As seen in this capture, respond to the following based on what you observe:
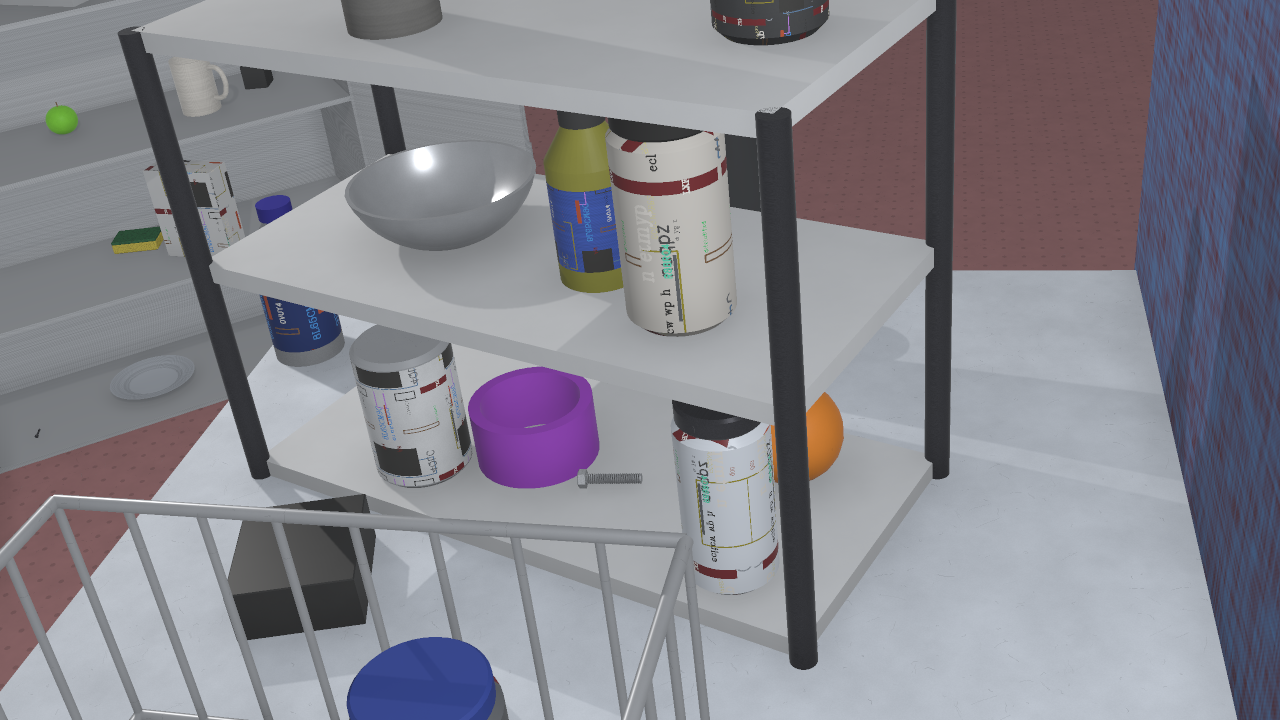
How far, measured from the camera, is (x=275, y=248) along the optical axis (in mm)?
1025

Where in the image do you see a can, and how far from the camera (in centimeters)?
(411, 406), 100.7 centimeters

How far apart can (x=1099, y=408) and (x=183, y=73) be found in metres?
2.21

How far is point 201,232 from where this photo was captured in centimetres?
100.0

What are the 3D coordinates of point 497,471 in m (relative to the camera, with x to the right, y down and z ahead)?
(-0.106, 0.083, 1.036)

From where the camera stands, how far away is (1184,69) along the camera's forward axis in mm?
1004

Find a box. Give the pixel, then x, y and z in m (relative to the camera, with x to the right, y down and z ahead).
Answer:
[315,569], at (-0.217, 0.140, 0.936)

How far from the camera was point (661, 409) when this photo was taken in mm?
1106

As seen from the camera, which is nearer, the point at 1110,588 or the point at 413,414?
the point at 1110,588

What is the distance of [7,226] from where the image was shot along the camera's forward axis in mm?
2958

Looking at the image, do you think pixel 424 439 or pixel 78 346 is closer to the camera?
pixel 424 439

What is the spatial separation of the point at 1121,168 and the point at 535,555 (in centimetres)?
293.3

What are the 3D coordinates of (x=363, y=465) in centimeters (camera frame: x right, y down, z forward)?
(-21.4, 8.2, 108.2)

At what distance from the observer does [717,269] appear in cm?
83.6

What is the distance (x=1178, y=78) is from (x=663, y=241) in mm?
459

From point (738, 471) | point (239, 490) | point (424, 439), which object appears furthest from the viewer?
point (239, 490)

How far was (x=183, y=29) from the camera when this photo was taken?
3.006 ft

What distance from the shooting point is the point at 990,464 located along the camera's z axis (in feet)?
3.36

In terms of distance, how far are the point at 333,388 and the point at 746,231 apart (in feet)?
1.42
